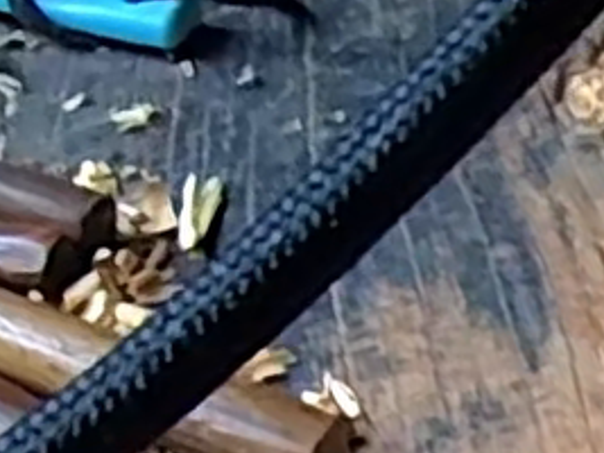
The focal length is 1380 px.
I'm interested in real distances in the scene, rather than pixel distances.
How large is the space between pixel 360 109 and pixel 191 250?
0.073 meters

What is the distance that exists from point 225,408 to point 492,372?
6.3cm

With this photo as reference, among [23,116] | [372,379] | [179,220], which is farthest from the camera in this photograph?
[23,116]

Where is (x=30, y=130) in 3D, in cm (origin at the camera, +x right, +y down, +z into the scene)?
(-7.3, -2.6, 36.7)

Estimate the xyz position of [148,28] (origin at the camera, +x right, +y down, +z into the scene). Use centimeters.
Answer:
(-4.3, -5.6, 38.8)

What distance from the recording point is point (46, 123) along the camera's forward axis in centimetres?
36.9

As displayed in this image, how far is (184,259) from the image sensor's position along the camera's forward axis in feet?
1.052

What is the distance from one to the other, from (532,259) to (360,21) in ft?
0.374

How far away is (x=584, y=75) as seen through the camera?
384mm

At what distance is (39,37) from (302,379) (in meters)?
0.158

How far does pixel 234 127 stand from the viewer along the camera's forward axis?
0.365 metres

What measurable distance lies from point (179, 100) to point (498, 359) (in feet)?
0.409

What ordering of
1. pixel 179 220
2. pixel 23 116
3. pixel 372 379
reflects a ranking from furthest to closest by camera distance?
pixel 23 116
pixel 179 220
pixel 372 379

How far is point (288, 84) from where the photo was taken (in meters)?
0.379

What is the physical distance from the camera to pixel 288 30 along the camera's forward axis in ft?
1.314

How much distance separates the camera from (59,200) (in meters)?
0.316

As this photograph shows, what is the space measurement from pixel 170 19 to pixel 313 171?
0.070 meters

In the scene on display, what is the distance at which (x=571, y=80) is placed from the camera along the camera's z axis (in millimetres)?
382

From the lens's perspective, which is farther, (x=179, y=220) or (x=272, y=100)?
(x=272, y=100)

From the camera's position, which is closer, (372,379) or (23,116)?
(372,379)

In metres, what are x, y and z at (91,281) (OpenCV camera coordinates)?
(-0.047, 0.012, 0.304)

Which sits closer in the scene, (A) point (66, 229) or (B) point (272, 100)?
(A) point (66, 229)

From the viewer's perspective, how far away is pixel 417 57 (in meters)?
0.392
